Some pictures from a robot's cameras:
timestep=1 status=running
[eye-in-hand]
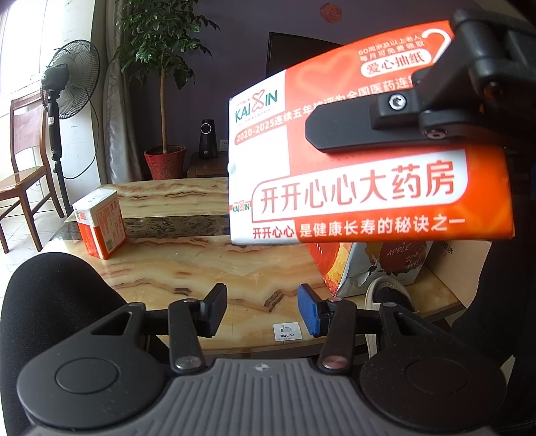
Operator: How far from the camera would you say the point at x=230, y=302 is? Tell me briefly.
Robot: 422 mm or so.
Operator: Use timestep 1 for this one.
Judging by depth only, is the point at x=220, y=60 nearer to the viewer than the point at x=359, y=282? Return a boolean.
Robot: false
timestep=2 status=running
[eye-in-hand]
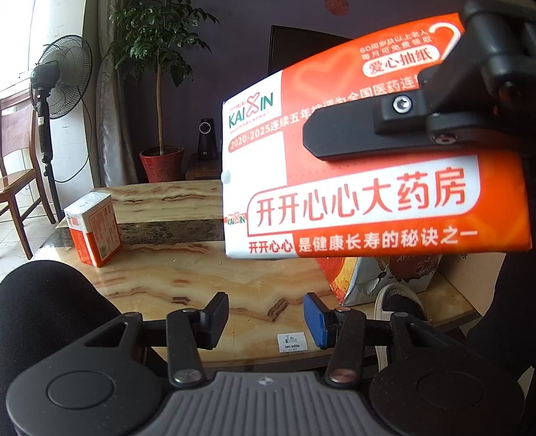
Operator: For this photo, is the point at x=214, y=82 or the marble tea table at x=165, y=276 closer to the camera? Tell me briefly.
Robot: The marble tea table at x=165, y=276 is closest.
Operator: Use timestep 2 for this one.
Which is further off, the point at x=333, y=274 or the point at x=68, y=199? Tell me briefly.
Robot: Farther: the point at x=68, y=199
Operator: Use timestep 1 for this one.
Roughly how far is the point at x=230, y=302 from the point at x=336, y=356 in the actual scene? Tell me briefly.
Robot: 377 mm
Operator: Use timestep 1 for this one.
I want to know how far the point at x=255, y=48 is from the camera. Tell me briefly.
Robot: Looks like 1372 mm.
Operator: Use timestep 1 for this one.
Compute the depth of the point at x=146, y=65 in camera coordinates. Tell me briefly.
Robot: I'd say 1010 mm.
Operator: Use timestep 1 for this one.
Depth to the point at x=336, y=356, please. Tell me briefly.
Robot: About 63 mm from the camera.
